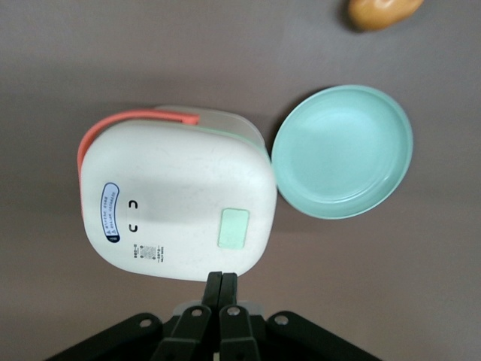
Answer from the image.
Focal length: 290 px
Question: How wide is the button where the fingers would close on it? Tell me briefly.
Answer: I'd say 25 millimeters.

